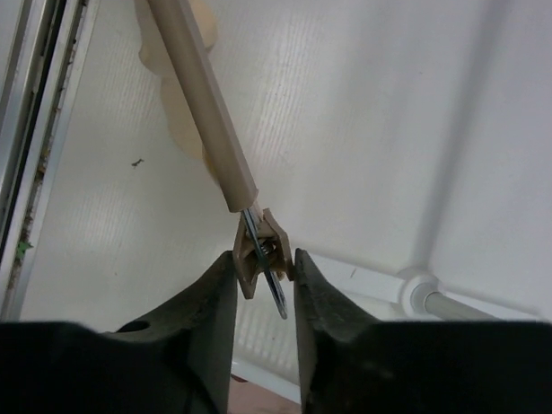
Q1. So is the spot located at (154, 55) further from the camera than 80 cm, would you say? (yes/no)
A1. no

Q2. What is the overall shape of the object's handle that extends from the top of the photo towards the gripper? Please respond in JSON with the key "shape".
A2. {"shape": "long and narrow"}

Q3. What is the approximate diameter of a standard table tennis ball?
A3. About 40 millimetres

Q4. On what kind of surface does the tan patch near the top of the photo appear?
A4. A smooth white surface

Q5. What's the depth of the spot at (401, 354) in this frame in centimetres?
A5. It's 3.2 cm away.

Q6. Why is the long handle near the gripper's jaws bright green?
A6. The long handle is not bright green; it is beige.

Q7. What is the depth value of the bar located at (201, 92) in centimetres?
A7. The camera is 11.9 cm from the bar located at (201, 92).

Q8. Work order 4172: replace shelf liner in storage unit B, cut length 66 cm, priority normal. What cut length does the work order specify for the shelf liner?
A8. The work order specifies a cut length of 66 cm.

